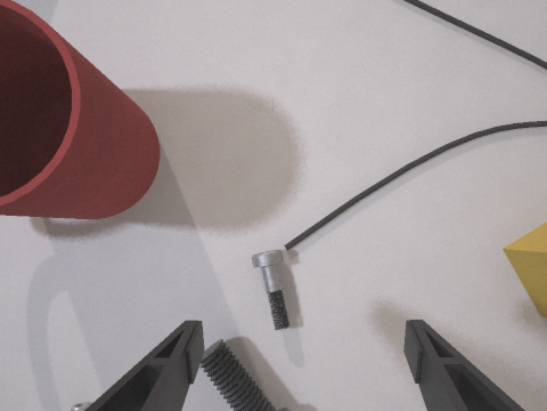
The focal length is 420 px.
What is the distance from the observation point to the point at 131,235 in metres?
0.269

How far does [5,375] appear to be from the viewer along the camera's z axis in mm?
264

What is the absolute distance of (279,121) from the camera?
0.272 metres

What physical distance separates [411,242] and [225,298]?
0.412ft

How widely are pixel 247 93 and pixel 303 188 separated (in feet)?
0.236

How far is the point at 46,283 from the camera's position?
10.52 inches

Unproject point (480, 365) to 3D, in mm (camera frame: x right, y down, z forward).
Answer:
(135, 104, 263)

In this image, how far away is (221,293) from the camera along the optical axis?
266 mm

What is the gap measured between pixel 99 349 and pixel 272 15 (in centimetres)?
23.8

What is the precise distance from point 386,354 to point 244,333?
3.63 inches

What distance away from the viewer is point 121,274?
267mm

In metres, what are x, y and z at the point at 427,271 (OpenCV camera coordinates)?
(0.101, 0.043, 0.267)

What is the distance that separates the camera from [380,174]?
27.0cm

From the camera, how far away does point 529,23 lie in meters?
0.276
